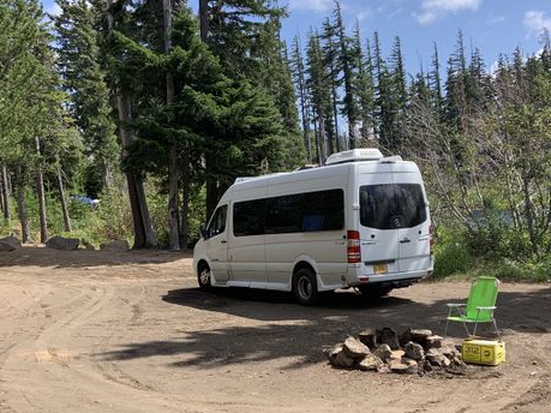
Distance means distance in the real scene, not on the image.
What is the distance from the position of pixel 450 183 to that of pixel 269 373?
12.9 meters

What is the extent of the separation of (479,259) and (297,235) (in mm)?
6517

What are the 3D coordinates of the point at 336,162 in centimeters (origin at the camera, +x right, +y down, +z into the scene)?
(118, -83, 1243)

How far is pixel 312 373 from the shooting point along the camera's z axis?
7197 millimetres

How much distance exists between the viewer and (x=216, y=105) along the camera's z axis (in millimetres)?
22982

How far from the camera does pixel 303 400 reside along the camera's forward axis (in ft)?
20.4

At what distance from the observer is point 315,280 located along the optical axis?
11.9 m

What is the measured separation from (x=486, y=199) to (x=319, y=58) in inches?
2543

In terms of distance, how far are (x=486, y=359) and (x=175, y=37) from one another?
1954 cm

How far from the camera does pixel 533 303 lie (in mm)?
11458

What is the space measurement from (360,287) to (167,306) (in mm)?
4002

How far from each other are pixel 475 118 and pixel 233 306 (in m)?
8.92

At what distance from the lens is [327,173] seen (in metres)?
11.7

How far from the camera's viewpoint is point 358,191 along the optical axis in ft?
36.8

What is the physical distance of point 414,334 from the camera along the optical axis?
7.83m

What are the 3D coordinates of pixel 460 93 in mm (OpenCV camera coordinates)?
(5478, -3335, 19452)

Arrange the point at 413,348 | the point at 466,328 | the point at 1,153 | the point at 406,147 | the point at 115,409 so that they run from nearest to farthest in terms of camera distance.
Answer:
the point at 115,409 < the point at 413,348 < the point at 466,328 < the point at 1,153 < the point at 406,147

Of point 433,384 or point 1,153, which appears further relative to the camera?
point 1,153

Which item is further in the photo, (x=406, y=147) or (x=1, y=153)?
(x=406, y=147)

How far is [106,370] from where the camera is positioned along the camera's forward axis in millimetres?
7605

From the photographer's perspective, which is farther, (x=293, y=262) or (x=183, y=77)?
(x=183, y=77)

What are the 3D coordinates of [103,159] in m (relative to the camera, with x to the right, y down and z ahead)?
(-12.77, -3.49, 46.75)

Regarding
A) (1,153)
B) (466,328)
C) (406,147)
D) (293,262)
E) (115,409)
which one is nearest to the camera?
(115,409)
